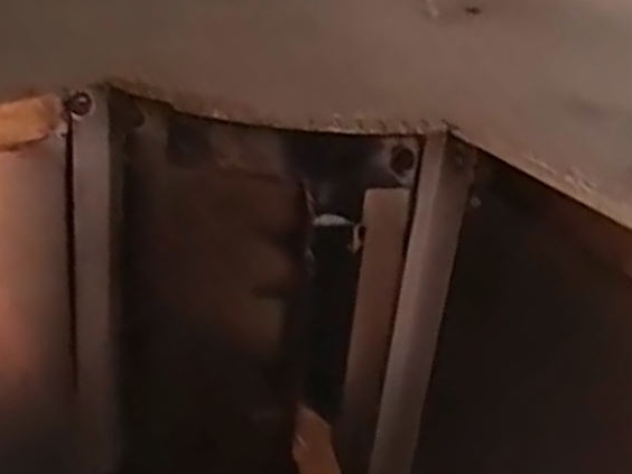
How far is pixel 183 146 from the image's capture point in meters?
0.514

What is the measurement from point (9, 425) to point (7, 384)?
3.1 cm

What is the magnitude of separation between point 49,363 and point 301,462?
178 millimetres

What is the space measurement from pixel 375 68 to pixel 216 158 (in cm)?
22.6

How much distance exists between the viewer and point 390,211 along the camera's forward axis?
52.6 cm

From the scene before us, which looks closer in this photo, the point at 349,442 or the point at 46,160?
the point at 46,160

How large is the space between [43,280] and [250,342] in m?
0.143

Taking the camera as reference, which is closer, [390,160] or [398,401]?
[390,160]

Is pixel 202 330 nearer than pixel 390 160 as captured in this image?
No

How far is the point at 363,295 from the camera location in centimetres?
55.4

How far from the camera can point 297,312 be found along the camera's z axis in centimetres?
56.7

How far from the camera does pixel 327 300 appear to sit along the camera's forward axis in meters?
0.560

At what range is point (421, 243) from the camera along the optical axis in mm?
545

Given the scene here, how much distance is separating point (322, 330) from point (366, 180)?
11.8cm

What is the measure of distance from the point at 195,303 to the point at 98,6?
646 mm

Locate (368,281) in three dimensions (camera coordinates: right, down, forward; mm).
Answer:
(33, 28, 549)

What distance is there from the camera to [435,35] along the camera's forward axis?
70.0 centimetres

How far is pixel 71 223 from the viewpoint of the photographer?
0.542 m

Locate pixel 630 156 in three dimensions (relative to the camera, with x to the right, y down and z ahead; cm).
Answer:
(18.0, -4.7, 50.1)

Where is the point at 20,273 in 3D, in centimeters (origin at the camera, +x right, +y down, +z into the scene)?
(-18.7, 2.3, 53.5)

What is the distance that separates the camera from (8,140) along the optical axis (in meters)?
0.494
